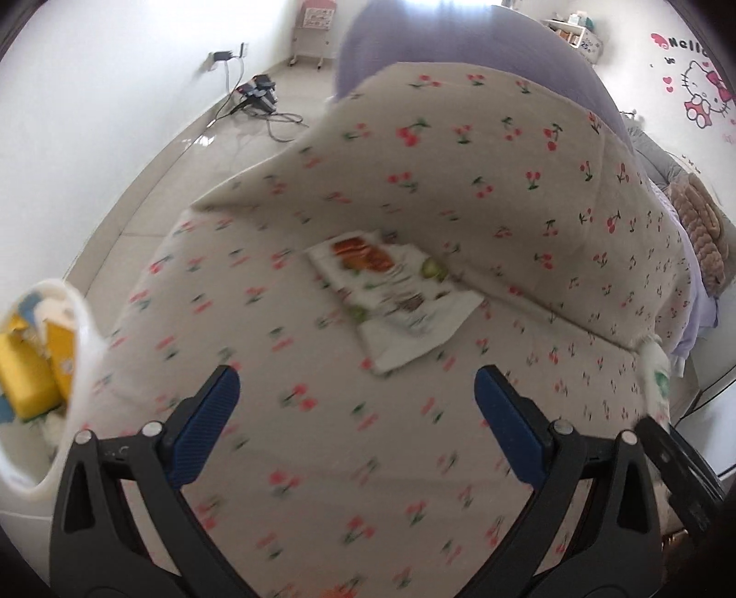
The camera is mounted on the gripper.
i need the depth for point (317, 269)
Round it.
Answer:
around 19 centimeters
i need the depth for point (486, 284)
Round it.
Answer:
around 20 centimeters
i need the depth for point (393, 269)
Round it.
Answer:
around 19 centimeters
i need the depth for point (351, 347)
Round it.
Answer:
around 16 centimeters
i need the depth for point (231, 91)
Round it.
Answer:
around 103 centimeters
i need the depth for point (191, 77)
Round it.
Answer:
around 66 centimeters
